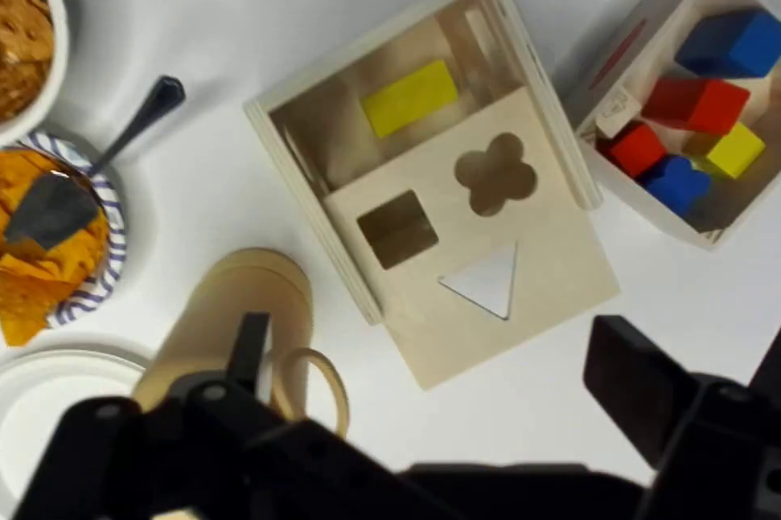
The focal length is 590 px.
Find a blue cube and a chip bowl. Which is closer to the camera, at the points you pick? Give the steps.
Blue cube: pixel (734, 43), depth ≈ 36.9 cm
Chip bowl: pixel (115, 240), depth ≈ 42.8 cm
Depths: 36.9 < 42.8
Closer to the camera: blue cube
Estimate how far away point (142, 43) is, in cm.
42.3
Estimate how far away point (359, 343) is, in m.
0.490
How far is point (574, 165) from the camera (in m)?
0.312
